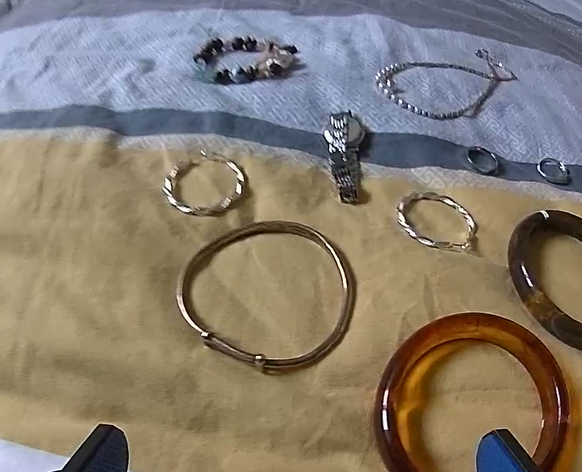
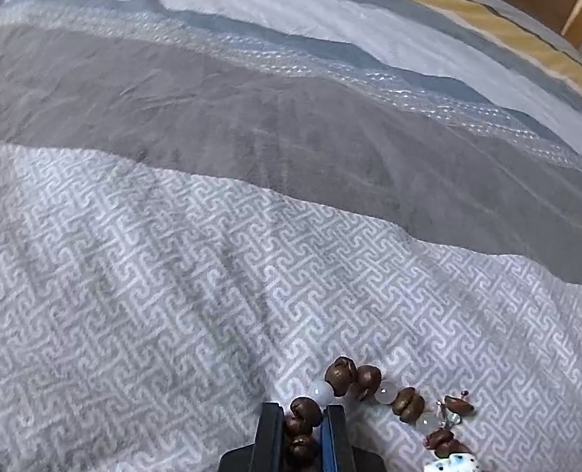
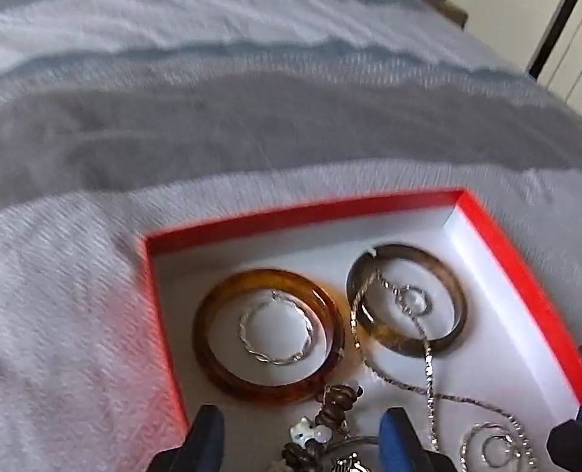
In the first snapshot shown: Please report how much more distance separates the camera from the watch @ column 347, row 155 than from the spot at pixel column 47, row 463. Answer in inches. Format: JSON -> {"answer_in": 4.0}
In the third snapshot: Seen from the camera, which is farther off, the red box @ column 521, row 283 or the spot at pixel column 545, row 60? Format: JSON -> {"answer": "spot at pixel column 545, row 60"}
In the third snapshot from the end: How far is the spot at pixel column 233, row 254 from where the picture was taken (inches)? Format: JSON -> {"answer_in": 6.9}
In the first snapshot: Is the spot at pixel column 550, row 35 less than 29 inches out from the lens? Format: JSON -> {"answer": true}
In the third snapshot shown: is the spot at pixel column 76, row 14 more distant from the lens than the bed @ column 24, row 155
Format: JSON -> {"answer": true}
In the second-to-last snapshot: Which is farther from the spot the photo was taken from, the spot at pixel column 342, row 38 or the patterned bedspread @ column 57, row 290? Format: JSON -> {"answer": "spot at pixel column 342, row 38"}
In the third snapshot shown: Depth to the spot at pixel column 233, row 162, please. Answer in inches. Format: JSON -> {"answer_in": 11.1}
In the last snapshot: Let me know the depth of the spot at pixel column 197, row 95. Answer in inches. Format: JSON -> {"answer_in": 13.5}
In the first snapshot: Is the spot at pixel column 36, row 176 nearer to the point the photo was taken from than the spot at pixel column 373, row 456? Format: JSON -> {"answer": false}
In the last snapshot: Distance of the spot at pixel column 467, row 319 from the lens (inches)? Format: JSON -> {"answer_in": 9.1}
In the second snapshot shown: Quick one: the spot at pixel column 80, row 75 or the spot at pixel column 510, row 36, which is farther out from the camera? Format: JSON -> {"answer": "spot at pixel column 510, row 36"}
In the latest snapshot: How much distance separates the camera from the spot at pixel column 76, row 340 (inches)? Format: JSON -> {"answer_in": 7.0}
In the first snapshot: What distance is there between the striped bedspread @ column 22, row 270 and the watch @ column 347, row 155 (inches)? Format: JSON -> {"answer_in": 6.8}
